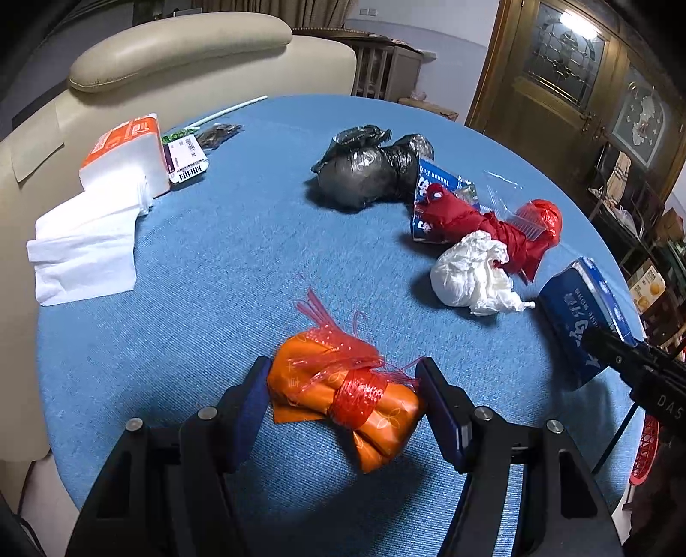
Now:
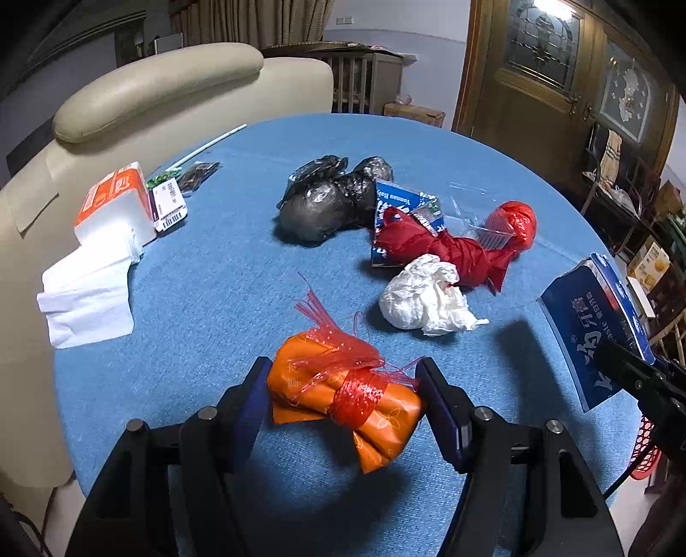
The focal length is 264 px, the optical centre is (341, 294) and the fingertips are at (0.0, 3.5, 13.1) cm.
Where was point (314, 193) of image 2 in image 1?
[361, 157]
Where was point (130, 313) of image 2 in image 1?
[134, 266]
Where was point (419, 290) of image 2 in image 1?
[475, 264]
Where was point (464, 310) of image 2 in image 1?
[511, 292]
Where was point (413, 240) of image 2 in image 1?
[463, 216]
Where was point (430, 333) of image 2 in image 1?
[478, 311]
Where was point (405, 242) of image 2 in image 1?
[455, 217]
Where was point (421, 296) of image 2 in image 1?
[475, 271]
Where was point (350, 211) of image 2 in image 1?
[393, 182]
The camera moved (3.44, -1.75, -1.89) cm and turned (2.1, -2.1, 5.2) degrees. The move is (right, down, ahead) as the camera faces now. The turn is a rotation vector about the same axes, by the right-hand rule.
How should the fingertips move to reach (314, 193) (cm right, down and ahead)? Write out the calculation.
Same point in image 1: (361, 157)
Lens distortion: noticeable, but triangulation still works here
Without the rotation = (361, 157) rotated by (-2.1, 2.1, -5.2) degrees = (358, 167)
Parallax in x = 358 - 314 = 44 px
Pixels from centre = 358 - 341 = 17 px
Depth = (focal length · move right - pixels from centre · move ahead) / parallax = (264 · 3.44 - 17 · (-1.89)) / 44 = (908.16 - (-32.13)) / 44 = 940.29 / 44 = 21.4 cm
Right of the camera ≈ -2.3 cm
Down from the camera ≈ -8.6 cm
From the fingertips = (right, down, depth) - fingertips = (-2.3, -8.6, 21.4) - (0.0, 3.5, 13.1) = (-2.3, -12.1, 8.3) cm
Is that point where the fingertips would close? no
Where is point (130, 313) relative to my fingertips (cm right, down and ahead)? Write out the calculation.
Same point in image 1: (134, 266)
Lens distortion: too large to triangulate
Depth by eye ≈ 17.1 cm
Right of the camera ≈ -18.0 cm
Down from the camera ≈ 1.6 cm
From the fingertips = (right, down, depth) - fingertips = (-18.0, 1.6, 17.1) - (0.0, 3.5, 13.1) = (-18.0, -1.9, 4.0) cm
Is that point where the fingertips would close? no
